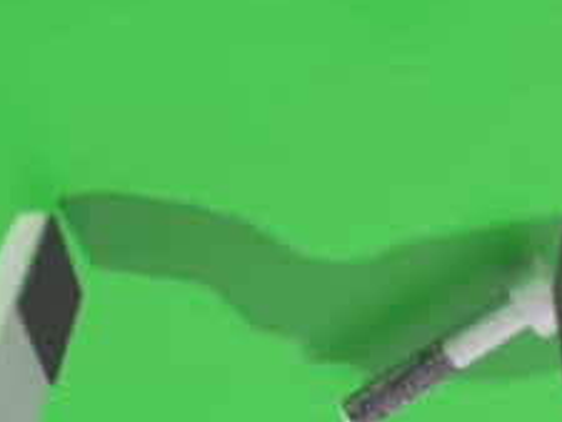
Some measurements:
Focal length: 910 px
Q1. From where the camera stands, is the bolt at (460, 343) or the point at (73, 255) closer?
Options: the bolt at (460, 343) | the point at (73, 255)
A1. the point at (73, 255)

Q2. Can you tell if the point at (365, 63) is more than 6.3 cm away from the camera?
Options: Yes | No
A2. Yes

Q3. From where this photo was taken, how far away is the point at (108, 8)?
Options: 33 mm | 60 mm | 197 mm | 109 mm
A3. 109 mm

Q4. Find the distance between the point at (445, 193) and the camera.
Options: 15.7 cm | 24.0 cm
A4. 15.7 cm

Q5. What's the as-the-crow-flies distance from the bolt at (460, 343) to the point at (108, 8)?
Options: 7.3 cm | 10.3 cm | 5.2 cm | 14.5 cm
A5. 10.3 cm

